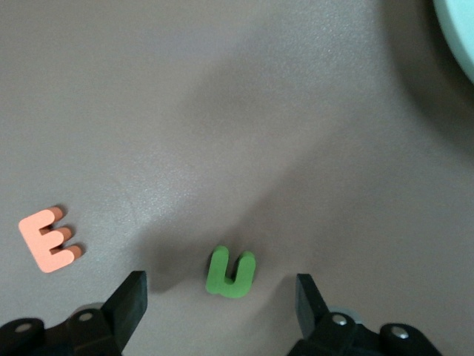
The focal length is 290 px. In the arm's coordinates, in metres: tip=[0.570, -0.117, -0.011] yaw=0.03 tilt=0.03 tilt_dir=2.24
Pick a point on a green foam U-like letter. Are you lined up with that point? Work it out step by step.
Green foam U-like letter: pixel (221, 285)
Going straight down, the gripper lands at: (221, 289)
Gap right in the picture ≈ 0.001 m
Gap up in the picture ≈ 0.009 m
Picture right, in the arm's axes = (cos(yaw), sin(yaw)) = (cos(0.03), sin(0.03)) = (1.000, 0.030)
Picture up, in the arm's axes = (-sin(yaw), cos(yaw)) = (-0.030, 1.000)
Move = gap right * picture right + gap up * picture up = 0.001 * (1.000, 0.030) + 0.009 * (-0.030, 1.000) = (0.001, 0.009) m
Target = tip + move = (0.570, -0.117) + (0.001, 0.009) = (0.571, -0.108) m
Distance to move = sqrt(0.001^2 + 0.009^2) = 0.009 m
Lined up (within 0.02 m)? 0.009 < 0.02, so yes
